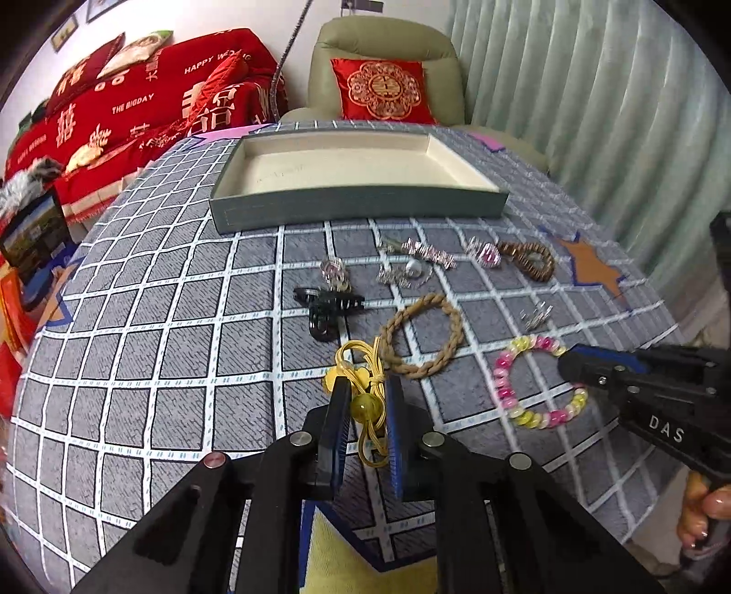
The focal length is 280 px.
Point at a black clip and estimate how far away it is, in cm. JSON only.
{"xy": [325, 306], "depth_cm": 15.6}
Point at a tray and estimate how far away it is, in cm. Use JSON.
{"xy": [283, 178], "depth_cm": 28.3}
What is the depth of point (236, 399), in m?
0.130
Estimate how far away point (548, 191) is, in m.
0.393
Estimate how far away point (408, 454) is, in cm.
7.0
